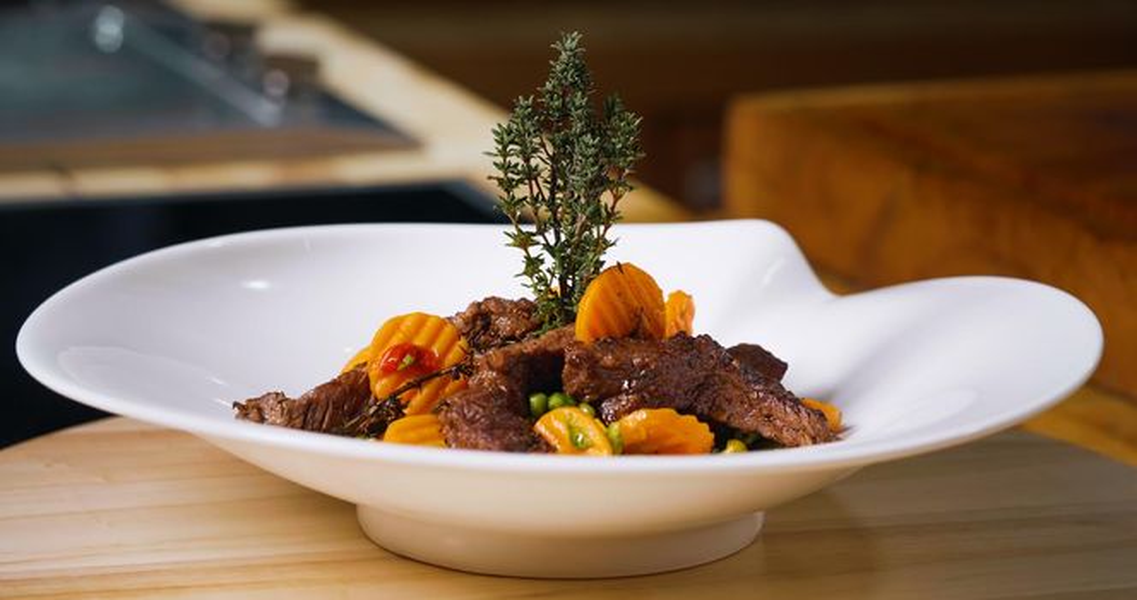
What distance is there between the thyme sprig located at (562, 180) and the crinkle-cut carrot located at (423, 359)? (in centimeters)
The Euclidean distance from the thyme sprig located at (562, 180) to the crinkle-cut carrot located at (423, 359) measures 6.7 cm.
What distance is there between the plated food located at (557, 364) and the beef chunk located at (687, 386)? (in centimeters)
The Euclidean distance from the plated food located at (557, 364) to the beef chunk located at (687, 386) measures 3.9 cm.
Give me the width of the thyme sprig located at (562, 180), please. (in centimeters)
From the image, the width of the thyme sprig located at (562, 180) is estimated at 4.0 cm.
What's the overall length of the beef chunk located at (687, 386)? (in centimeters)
The physical length of the beef chunk located at (687, 386) comes to roughly 7.2 cm.
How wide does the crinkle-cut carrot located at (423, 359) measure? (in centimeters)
Edge to edge, the crinkle-cut carrot located at (423, 359) spans 2.9 cm.
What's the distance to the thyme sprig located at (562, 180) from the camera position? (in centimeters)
The camera is separated from the thyme sprig located at (562, 180) by 79.7 cm.
